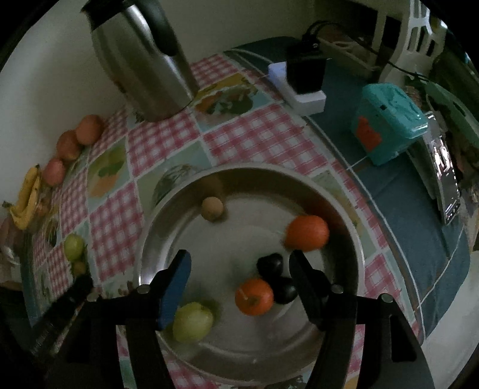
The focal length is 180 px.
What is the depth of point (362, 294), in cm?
12.6
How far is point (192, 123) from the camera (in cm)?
25.6
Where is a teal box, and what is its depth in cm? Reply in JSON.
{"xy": [386, 122], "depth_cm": 13.1}
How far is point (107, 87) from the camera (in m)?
0.274
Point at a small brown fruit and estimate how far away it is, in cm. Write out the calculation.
Pixel: (212, 208)
Endpoints: (206, 197), (217, 220)
Size in the image = √((217 − 206)² + (220 − 197)²) = 25 px
Actual size ≈ 2.7 cm
Distance = focal length × actual size / size in the image = 180 × 2.7 / 25 = 19.4 cm
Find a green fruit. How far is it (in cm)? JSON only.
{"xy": [193, 322], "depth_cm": 14.9}
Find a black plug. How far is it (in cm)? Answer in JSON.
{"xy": [302, 80], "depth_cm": 18.3}
